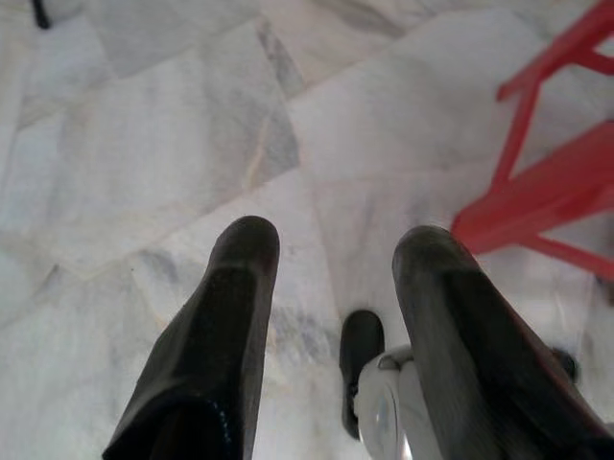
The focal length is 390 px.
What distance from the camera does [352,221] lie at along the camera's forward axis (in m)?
0.678

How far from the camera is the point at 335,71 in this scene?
0.760m

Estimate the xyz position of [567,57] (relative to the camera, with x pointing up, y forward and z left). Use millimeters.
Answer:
(249, 568, -375)

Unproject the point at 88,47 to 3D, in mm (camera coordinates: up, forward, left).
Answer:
(383, 819, 472)

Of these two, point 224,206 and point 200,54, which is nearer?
point 224,206

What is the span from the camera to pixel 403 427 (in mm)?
236

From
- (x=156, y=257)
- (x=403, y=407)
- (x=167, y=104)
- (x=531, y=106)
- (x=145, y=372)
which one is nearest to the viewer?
(x=145, y=372)

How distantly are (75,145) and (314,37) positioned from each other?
515 millimetres

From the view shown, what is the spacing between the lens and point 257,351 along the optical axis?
0.229 feet

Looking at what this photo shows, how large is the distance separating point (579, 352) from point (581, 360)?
1.4cm

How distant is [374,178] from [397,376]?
47.1 centimetres

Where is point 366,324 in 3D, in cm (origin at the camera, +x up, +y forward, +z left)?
(-15.4, 62.1, -8.7)

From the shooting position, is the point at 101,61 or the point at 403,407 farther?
the point at 101,61

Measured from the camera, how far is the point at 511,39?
32.94 inches

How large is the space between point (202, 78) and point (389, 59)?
0.374 metres

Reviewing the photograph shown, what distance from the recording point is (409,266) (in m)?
0.094

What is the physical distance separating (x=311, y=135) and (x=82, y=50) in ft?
1.762

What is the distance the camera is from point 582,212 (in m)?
0.409

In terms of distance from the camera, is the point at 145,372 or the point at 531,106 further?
the point at 531,106

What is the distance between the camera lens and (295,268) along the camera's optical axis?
0.664 m

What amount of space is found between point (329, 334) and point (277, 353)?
9.0cm

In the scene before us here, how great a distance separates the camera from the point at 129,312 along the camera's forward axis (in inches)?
26.07

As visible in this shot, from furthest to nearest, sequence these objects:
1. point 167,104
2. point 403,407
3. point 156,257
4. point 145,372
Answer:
point 167,104 → point 156,257 → point 403,407 → point 145,372
